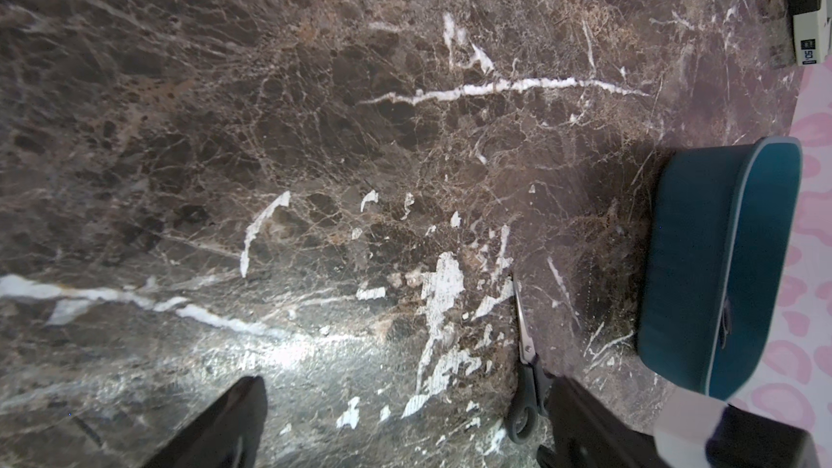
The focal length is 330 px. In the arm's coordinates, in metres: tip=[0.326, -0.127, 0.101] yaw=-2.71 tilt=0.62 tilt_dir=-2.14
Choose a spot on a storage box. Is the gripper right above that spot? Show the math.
Storage box: at (696, 262)
Going straight down, the gripper lands at: (319, 290)
Gap right in the image ~ 0.320 m
Gap up in the image ~ -0.023 m, after correcting for the viewing angle (in raw pixels, the point is above the landing spot)
Image right, in the arm's axes = (cos(yaw), sin(yaw)) = (cos(-2.71), sin(-2.71)) = (-0.908, -0.418)
Image up, in the arm's axes = (-sin(yaw), cos(yaw)) = (0.418, -0.908)
Move = gap right * image right + gap up * image up = 0.320 * (-0.908, -0.418) + (-0.023) * (0.418, -0.908) = (-0.300, -0.113) m
New position = tip + move = (0.326, -0.127) + (-0.300, -0.113) = (0.026, -0.240) m
Length of the move = sqrt((-0.300)**2 + (-0.113)**2) = 0.321 m
Lined up (within 0.02 m)? 0.321 >= 0.02, so no
